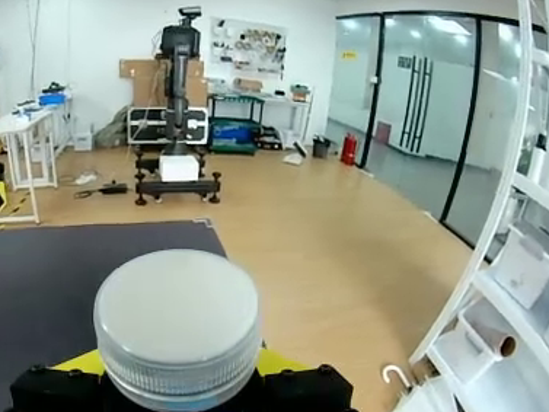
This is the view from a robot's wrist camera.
Calculate the distance from the cap at (x=176, y=328) to the surface at (x=58, y=345). Use meters. Digits only.

0.36

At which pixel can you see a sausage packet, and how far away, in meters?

can't see any sausage packet

